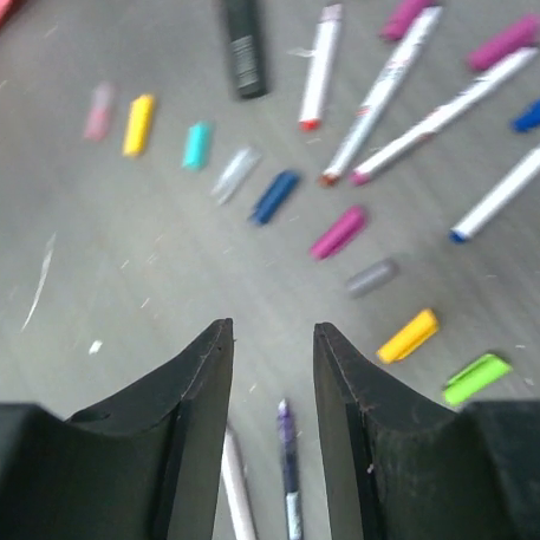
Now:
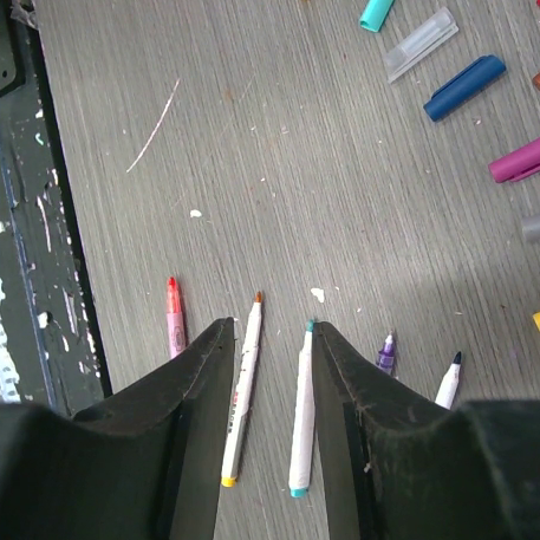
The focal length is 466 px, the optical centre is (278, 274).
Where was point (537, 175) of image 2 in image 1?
[345, 247]
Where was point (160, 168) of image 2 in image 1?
[53, 316]
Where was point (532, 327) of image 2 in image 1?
[381, 360]
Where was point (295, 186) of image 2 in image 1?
[173, 301]
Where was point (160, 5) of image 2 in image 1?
[19, 180]
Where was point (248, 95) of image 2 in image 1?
[114, 237]
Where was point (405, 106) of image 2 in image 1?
[239, 219]
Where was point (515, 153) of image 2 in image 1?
[325, 235]
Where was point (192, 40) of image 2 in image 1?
[54, 204]
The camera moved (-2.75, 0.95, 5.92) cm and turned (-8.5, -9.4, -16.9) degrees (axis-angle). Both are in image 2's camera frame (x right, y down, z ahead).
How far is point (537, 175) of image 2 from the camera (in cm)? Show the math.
Same point in image 1: (345, 247)
Lens distortion: small
With the camera's turn undone = (345, 247) rotated by (8.5, 9.4, 16.9) degrees = (442, 209)
Shift in x = 442 - 537 = -95 px
Pixels from centre = 442 - 278 = 164 px
Depth = (focal length · move right - pixels from centre · move ahead) / shift = (466 · (-2.75) - 164 · 5.92) / (-95) = (-1281.5 - 970.88) / (-95) = -2252.38 / (-95) = 23.7 cm
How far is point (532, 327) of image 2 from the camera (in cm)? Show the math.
Same point in image 1: (381, 360)
Lens distortion: small
With the camera's turn undone = (381, 360) rotated by (8.5, 9.4, 16.9) degrees = (440, 331)
Shift in x = 440 - 532 = -92 px
Pixels from centre = 440 - 278 = 162 px
Depth = (focal length · move right - pixels from centre · move ahead) / shift = (466 · (-2.75) - 162 · 5.92) / (-92) = (-1281.5 - 959.04) / (-92) = -2240.54 / (-92) = 24.4 cm
